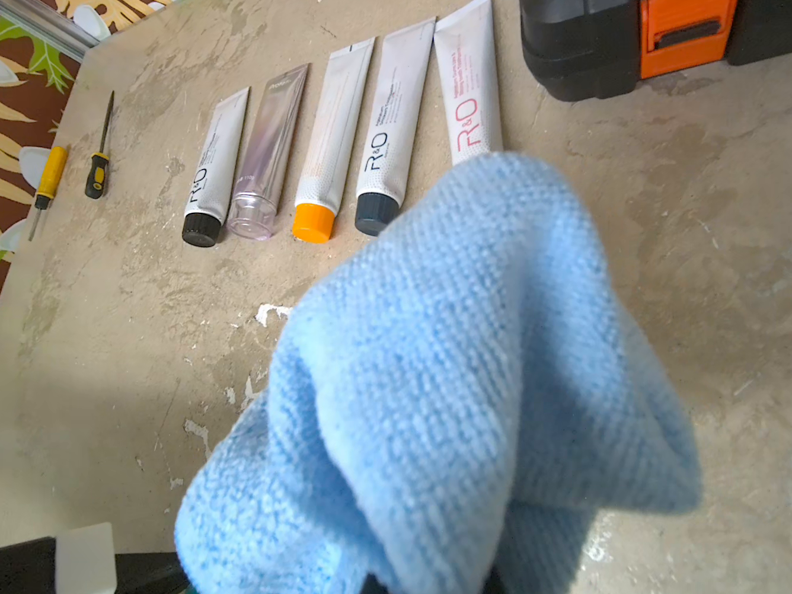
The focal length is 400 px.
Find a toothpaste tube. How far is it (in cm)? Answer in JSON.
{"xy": [463, 36], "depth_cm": 28.6}
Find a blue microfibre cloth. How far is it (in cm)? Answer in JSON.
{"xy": [467, 411], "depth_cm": 6.2}
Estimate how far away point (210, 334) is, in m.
0.34
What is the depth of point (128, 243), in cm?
44.6
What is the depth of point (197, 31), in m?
0.50
